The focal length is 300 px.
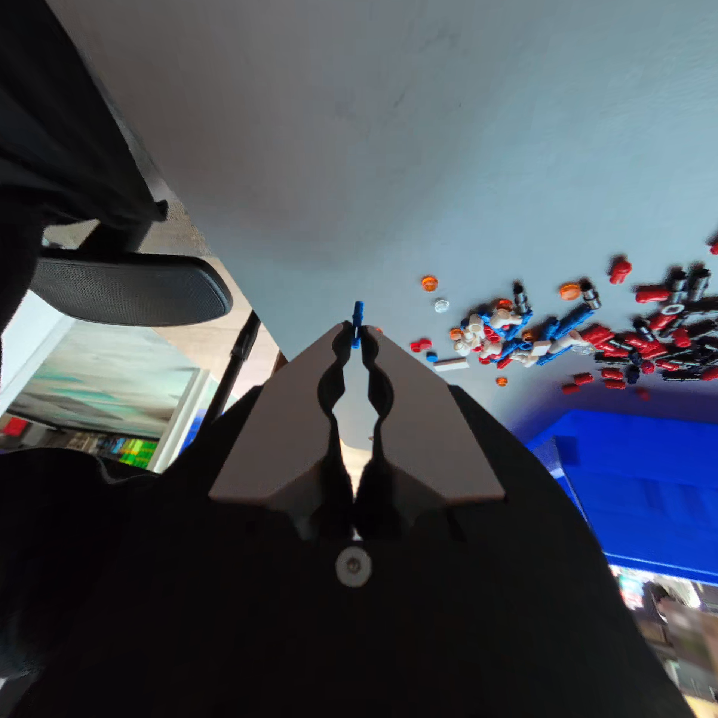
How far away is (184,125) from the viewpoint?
110mm

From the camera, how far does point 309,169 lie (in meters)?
0.116

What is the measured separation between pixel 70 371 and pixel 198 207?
3.779 m

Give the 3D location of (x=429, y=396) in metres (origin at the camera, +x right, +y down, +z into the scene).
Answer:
(0.021, 0.011, 0.091)

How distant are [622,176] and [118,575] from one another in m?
0.170

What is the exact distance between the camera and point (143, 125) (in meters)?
0.112

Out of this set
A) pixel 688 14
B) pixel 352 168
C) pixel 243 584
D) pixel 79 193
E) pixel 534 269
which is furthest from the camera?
pixel 79 193

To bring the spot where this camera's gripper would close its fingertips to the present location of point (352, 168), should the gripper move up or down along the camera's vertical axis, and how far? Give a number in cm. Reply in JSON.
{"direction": "up", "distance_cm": 5.7}

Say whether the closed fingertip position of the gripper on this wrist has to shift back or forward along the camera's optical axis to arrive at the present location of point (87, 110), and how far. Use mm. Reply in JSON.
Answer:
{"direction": "forward", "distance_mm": 62}

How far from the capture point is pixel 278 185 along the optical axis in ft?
0.406

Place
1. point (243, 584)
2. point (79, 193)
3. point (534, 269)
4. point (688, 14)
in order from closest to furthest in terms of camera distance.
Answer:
point (243, 584)
point (688, 14)
point (534, 269)
point (79, 193)

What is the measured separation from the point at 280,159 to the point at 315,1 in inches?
1.74

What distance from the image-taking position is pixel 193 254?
1.168m

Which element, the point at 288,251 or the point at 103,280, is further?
the point at 103,280

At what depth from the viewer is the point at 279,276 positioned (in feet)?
0.558

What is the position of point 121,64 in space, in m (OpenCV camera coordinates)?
(-0.077, -0.095, 0.097)

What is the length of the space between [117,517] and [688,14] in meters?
0.357

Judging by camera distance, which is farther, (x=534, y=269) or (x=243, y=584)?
(x=534, y=269)

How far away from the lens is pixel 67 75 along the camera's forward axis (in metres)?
0.196

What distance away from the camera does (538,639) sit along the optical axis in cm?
4.2

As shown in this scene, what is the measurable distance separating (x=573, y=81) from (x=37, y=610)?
0.360m

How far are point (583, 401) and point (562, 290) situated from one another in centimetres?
13.6

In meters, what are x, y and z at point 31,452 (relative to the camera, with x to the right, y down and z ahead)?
(-0.245, 0.070, 0.226)

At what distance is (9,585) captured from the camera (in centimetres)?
18.3

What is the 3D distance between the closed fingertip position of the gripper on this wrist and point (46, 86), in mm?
257

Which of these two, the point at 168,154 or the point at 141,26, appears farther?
the point at 168,154

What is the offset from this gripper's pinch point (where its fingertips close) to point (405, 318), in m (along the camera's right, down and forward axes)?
(0.029, -0.010, 0.032)
